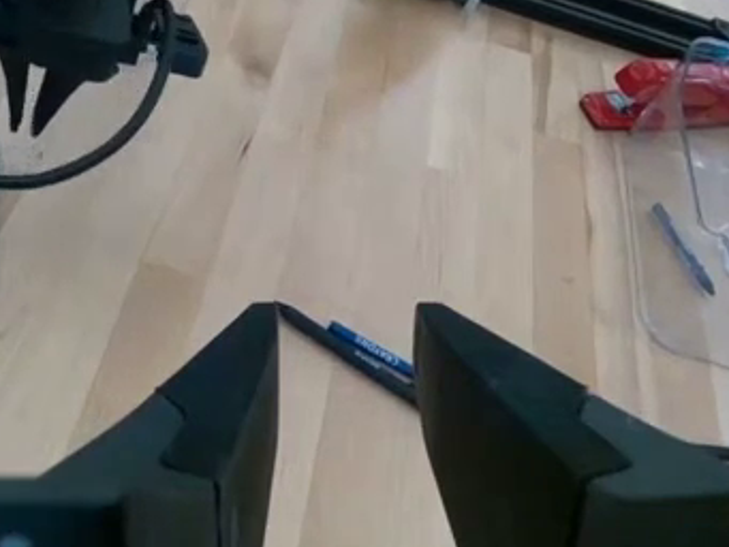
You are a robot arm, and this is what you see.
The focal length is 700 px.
Q: Camera-wise, the spot at pixel x=554, y=300 or the pen located at x=360, y=357, which is closer?
A: pen located at x=360, y=357
Q: I'd like the distance from the camera to the spot at pixel x=539, y=511. [m] Digits only.
A: 0.070
Q: what is distance of the spot at pixel x=187, y=129 to the camera
[m] Digits only.
A: 0.521
